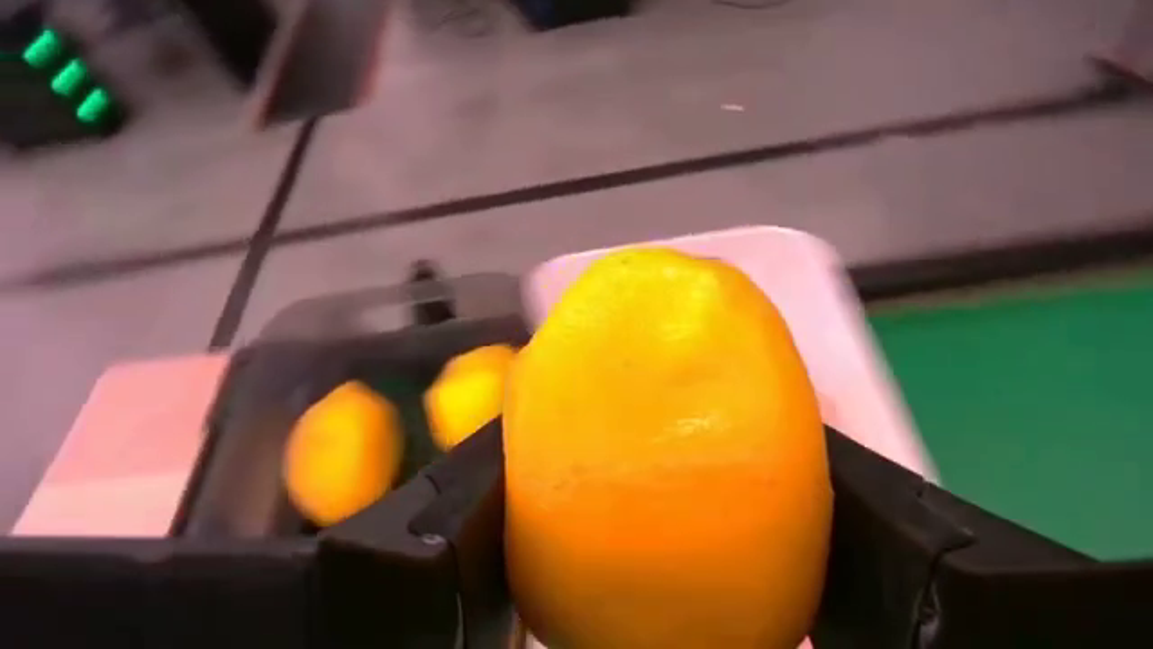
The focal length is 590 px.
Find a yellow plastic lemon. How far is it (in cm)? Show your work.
Location: (665, 449)
Opposite edges: (505, 447), (826, 447)
Span in pixels = 826 - 505 = 321 px
True span: about 4.3 cm
Distance from the camera = focal length * true span / span in pixels = 590 * 4.3 / 321 = 7.9 cm
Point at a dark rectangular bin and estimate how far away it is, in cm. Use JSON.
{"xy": [271, 415], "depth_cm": 31.5}
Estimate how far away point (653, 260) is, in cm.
8.8
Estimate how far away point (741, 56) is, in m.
2.098
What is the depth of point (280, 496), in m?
0.297
